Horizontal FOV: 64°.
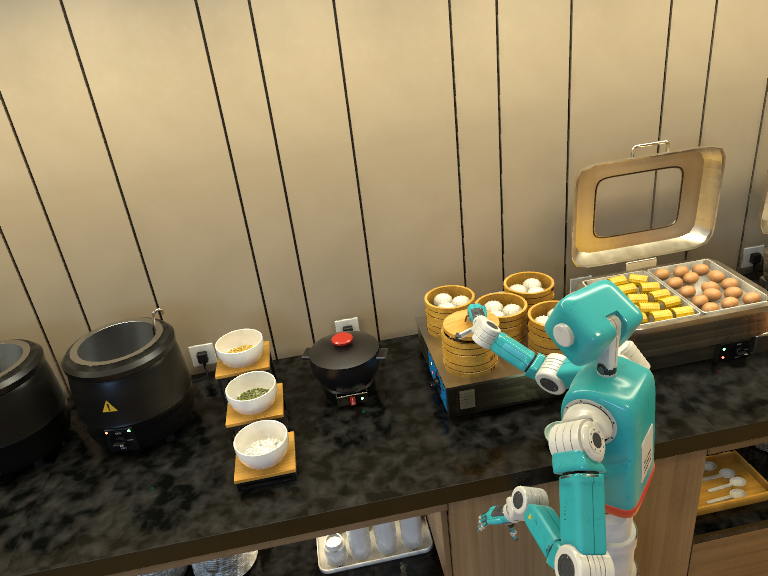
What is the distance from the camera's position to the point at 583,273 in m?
2.292

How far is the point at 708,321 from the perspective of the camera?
1.840m

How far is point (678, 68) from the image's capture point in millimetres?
2010

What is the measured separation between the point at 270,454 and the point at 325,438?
226mm

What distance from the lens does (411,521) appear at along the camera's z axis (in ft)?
6.285

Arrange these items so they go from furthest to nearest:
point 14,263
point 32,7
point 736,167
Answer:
point 736,167 > point 14,263 > point 32,7

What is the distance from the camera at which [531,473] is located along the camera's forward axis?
162.4 cm

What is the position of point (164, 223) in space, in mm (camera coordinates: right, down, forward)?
(-699, -205, 1955)

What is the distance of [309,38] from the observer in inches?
70.48

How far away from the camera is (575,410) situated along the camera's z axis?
47.49 inches

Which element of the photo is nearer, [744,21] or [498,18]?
[498,18]

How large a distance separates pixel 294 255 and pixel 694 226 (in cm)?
141.6

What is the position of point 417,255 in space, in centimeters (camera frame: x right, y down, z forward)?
(11.7, -11.4, 214.9)

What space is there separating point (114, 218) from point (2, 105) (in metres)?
0.423

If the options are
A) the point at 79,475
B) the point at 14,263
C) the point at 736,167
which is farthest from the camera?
the point at 736,167

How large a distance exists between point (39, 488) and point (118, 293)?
62.9 cm

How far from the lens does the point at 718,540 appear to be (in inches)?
75.73

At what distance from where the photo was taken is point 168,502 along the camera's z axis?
5.437 feet

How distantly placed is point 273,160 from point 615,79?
3.720ft

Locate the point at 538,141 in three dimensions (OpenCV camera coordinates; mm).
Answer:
(513, -487, 2040)

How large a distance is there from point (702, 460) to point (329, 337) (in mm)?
1161

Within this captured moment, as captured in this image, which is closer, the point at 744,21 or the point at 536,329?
the point at 536,329
